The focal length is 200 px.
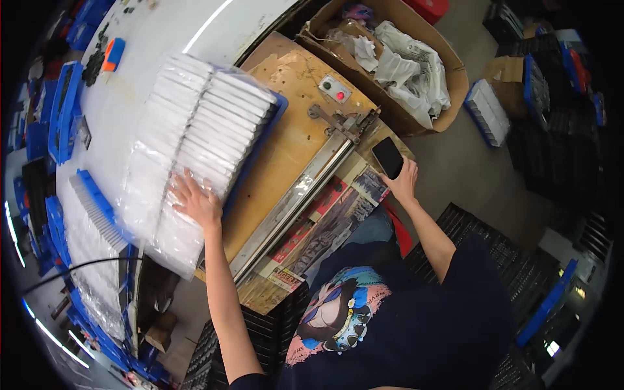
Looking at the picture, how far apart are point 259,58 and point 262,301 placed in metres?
0.904

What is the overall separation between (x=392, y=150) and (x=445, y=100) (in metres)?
0.325

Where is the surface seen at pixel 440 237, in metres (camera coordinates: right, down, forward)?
(0.294, 0.110, 0.386)

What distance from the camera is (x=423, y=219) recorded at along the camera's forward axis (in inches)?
17.30

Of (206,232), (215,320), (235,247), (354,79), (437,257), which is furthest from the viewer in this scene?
(235,247)

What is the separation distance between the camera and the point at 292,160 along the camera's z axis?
0.567m

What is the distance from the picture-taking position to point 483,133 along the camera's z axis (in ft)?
4.417

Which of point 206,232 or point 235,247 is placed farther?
point 235,247

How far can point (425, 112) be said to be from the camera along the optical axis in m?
0.641

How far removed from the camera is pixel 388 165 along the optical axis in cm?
60.8

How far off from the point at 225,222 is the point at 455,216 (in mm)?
1682

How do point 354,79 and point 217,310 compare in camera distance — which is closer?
point 217,310

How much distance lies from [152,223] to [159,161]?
0.567ft

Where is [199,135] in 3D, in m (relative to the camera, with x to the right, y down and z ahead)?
(-0.257, -0.122, 0.391)

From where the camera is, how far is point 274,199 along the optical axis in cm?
59.2

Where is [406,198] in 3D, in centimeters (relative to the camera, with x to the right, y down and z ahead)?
(26.7, 2.4, 52.7)

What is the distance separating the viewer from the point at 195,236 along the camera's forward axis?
44.9 centimetres

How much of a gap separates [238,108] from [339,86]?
0.966ft

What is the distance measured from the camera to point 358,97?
52.4cm

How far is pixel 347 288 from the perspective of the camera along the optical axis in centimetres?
26.1

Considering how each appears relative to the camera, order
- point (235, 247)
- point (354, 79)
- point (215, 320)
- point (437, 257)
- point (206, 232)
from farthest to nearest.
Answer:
point (235, 247) > point (354, 79) > point (206, 232) > point (437, 257) > point (215, 320)

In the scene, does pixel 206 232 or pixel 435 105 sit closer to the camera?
pixel 206 232

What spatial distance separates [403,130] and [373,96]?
0.199m
